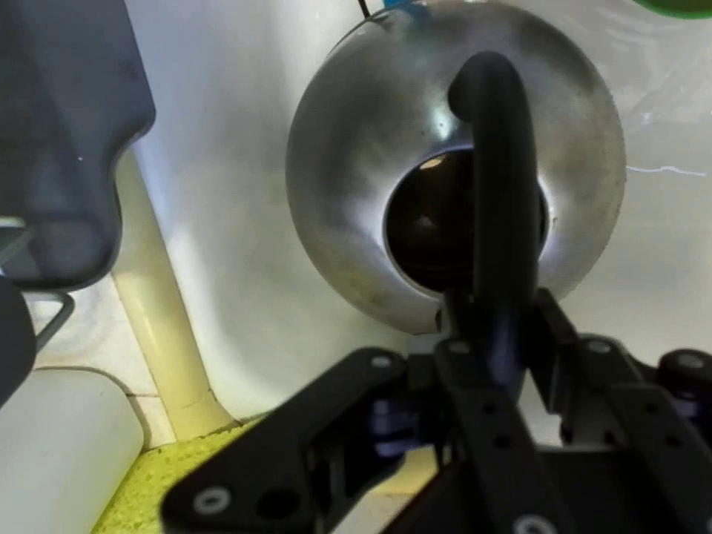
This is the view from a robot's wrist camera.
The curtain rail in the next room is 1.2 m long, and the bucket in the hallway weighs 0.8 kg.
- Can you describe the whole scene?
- The camera looks down past a black gripper at a rounded metal kettle in a white basin that looks like a sink. To the left are a dark grey object, a cream-coloured pipe-like piece and a white rounded object. A speckled yellow surface shows near the bottom, and a bit of green is visible at the top right corner.
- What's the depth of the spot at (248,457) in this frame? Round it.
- The spot at (248,457) is at a depth of 9 cm.
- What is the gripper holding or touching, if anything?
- A black curved handle, it appears.
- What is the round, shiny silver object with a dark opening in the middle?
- It looks like a metal kettle without its lid.
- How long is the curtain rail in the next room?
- The curtain rail in the next room is 1.2 m long.
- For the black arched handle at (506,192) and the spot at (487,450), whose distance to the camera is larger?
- For the black arched handle at (506,192) versus the spot at (487,450), the deeper object is the black arched handle at (506,192).
